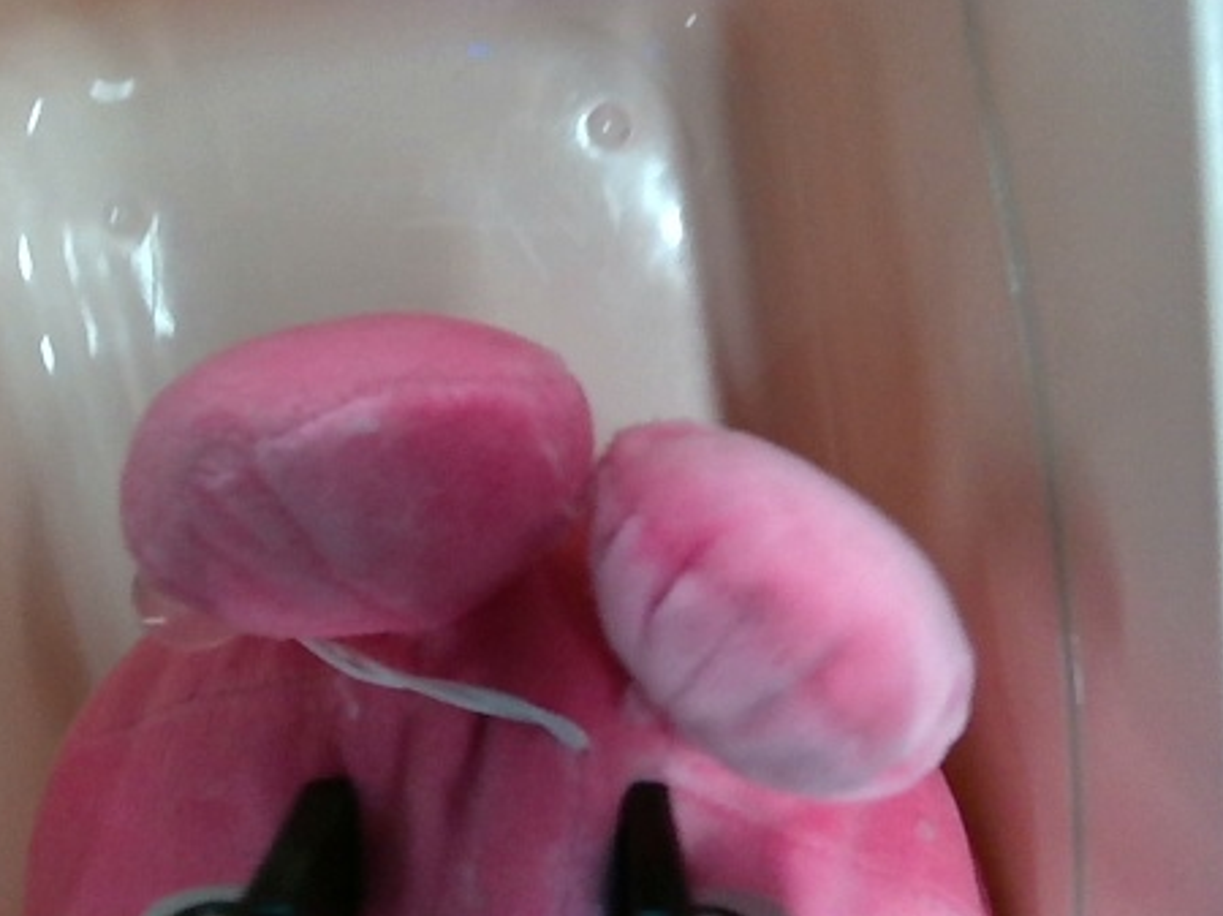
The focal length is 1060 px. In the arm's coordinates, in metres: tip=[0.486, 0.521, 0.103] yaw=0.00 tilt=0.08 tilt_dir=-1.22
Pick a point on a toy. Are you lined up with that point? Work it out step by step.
Toy: at (406, 596)
Where the gripper would land: (492, 849)
Gap right in the image ~ -0.009 m
Gap up in the image ~ 0.045 m
Image right, in the arm's axes = (cos(yaw), sin(yaw)) = (cos(0.00), sin(0.00)) = (1.000, 0.000)
Image up, in the arm's axes = (-sin(yaw), cos(yaw)) = (0.000, 1.000)
Move = gap right * image right + gap up * image up = -0.009 * (1.000, 0.000) + 0.045 * (0.000, 1.000) = (-0.009, 0.045) m
New position = tip + move = (0.486, 0.521) + (-0.009, 0.045) = (0.477, 0.566) m
Length of the move = sqrt((-0.009)**2 + 0.045**2) = 0.046 m
Lined up (within 0.02 m)? 0.046 >= 0.02, so no
